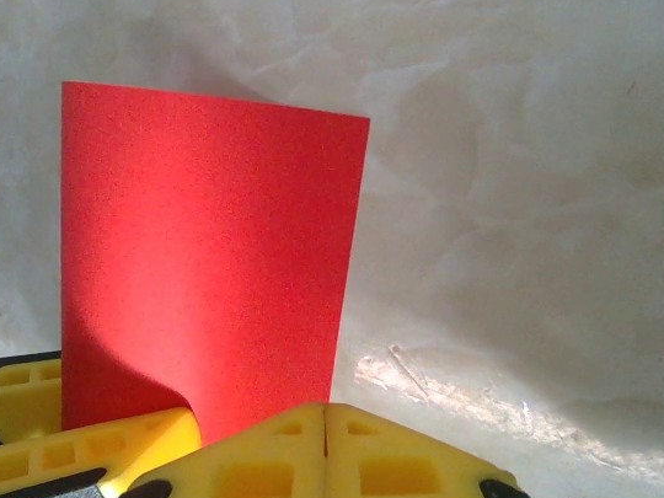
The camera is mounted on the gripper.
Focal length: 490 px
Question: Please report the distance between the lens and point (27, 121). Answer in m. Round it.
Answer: I'd estimate 0.20 m.

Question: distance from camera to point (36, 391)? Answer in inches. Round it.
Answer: The camera is 6 in from point (36, 391).

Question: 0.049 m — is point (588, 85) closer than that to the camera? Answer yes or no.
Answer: no

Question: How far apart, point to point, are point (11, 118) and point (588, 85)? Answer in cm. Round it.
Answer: Straight line: 23 cm.

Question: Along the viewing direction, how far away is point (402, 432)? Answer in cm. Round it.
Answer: It's about 8 cm away.

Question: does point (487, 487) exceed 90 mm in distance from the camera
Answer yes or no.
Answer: no

